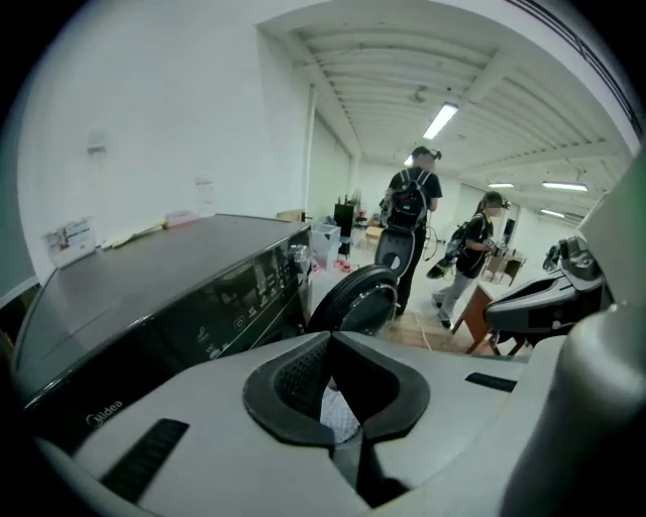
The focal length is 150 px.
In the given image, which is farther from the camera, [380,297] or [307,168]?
[307,168]

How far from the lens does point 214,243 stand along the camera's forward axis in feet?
0.762

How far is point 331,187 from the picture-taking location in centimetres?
340.6

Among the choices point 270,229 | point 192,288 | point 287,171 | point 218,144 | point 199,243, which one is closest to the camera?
point 192,288

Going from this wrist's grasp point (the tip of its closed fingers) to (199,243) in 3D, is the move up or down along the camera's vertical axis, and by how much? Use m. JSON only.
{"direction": "up", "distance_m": 0.079}

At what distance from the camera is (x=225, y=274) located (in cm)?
16.0

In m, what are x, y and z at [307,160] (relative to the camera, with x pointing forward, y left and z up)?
(1.808, 0.273, 1.298)

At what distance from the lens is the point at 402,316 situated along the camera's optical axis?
1439mm

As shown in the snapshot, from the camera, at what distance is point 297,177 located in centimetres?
175.0

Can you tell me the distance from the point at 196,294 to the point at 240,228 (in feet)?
0.797

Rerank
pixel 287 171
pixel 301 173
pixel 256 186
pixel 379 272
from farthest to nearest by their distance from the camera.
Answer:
pixel 301 173 > pixel 287 171 > pixel 256 186 > pixel 379 272

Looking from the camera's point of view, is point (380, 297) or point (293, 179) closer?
point (380, 297)

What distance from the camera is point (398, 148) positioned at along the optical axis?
12.171 ft

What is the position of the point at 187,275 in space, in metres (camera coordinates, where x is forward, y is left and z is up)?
(0.139, 0.161, -0.019)

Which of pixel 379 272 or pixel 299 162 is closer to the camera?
pixel 379 272

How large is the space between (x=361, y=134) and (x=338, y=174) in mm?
1262

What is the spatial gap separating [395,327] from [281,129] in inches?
85.92

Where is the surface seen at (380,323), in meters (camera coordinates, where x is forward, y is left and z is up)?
(0.691, -0.253, -0.319)

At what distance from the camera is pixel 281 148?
1.314m

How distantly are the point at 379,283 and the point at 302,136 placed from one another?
1.975 m

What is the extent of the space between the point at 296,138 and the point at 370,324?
1979 millimetres

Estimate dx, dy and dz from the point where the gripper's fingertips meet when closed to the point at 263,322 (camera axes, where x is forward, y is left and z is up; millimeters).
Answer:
(130, 118, -57)

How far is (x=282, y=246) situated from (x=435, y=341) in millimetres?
1532

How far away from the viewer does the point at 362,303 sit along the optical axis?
1.678ft

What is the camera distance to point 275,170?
1.331 metres

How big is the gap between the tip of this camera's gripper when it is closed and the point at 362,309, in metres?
0.461

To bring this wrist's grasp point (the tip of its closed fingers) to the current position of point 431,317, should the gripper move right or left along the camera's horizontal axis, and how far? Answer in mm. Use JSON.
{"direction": "right", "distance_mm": 1145}
